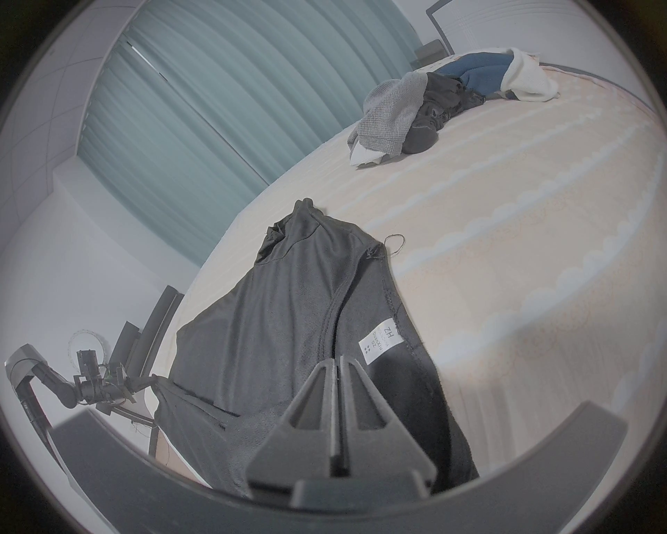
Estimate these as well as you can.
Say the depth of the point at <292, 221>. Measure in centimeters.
32.7 cm or so.
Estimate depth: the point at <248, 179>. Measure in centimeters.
144.9 cm, roughly.
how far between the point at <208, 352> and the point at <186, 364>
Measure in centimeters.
Close to 12.1 cm.
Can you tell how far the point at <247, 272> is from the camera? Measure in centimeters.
Maybe 36.8 cm.
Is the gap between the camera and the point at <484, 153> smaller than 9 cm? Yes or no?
no
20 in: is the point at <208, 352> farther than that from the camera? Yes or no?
no
